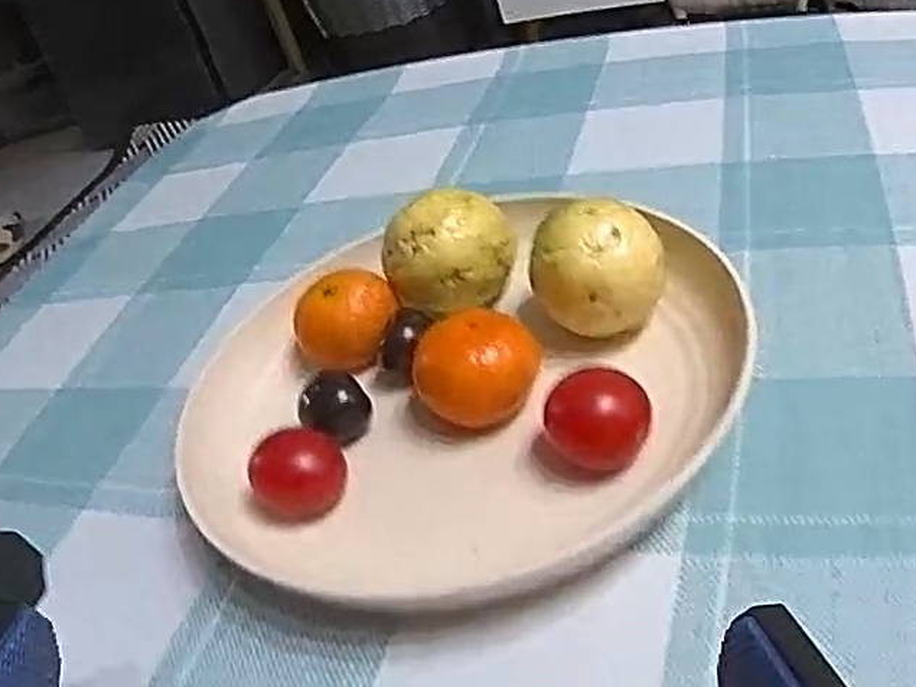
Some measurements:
[request] Where the red tomato @ x=600, y=414 currently is, that's where the cream plate @ x=447, y=518 should go; what's the move in the camera's left/right, up/down and forward/back directions? Roughly is fine.
[reply] Right: 43 millimeters; up: 33 millimeters; back: 20 millimeters.
[request] Is the width of the red tomato @ x=600, y=414 over 68 millimeters? Reply YES or NO.
[reply] NO.
